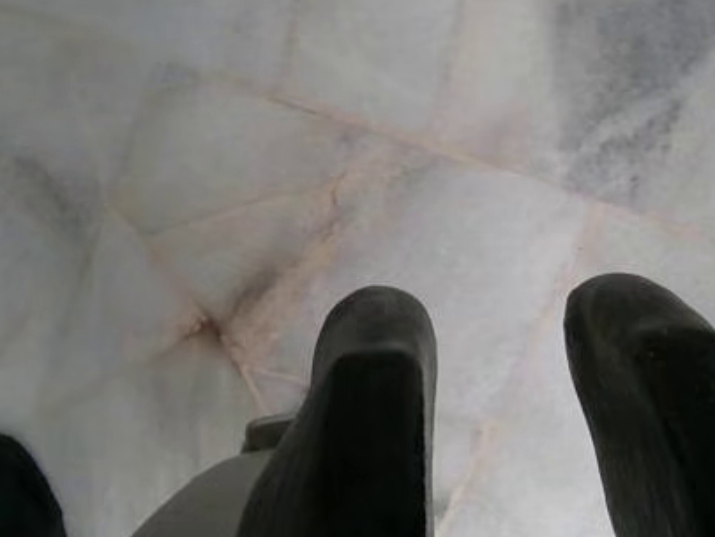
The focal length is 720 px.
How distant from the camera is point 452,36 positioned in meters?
0.664

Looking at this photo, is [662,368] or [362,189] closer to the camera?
[662,368]

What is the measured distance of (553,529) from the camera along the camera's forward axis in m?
0.624

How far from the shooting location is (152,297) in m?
0.650

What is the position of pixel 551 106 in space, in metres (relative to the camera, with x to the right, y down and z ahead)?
(0.183, -0.152, 0.655)

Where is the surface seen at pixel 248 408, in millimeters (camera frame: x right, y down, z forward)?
(-98, 126, 640)

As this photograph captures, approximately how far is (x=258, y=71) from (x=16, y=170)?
0.778 ft

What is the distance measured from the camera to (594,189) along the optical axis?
646 millimetres

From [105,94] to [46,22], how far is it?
0.293ft

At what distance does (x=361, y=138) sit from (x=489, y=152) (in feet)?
0.395

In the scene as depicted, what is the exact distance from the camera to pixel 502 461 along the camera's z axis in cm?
62.9

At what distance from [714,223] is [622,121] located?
0.130 metres

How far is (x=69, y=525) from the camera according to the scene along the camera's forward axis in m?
0.637

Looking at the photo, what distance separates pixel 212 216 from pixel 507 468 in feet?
1.158

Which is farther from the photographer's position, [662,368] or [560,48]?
[560,48]

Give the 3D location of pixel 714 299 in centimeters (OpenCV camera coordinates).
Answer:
(33.5, 2.9, 63.7)

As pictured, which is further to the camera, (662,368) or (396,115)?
(396,115)

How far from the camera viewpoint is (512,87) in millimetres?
657

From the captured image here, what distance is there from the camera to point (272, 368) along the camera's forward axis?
0.642 m

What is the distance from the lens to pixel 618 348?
77 millimetres

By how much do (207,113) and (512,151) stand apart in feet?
0.934
